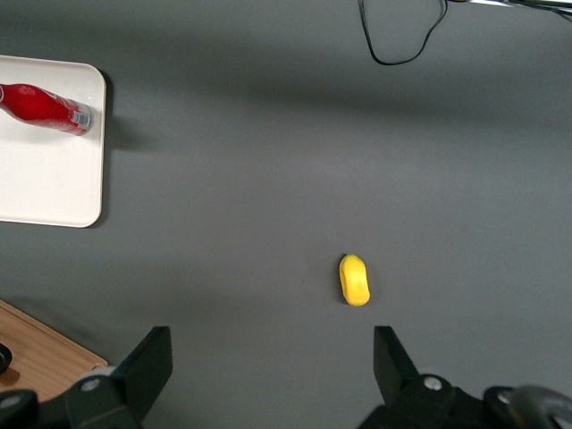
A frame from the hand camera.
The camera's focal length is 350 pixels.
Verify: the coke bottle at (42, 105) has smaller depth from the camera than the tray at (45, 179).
Yes
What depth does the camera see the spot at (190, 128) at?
0.575 m
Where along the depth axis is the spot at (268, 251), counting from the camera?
0.597 m
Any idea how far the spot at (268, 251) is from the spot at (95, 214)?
0.302 m
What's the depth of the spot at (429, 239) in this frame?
0.603 m
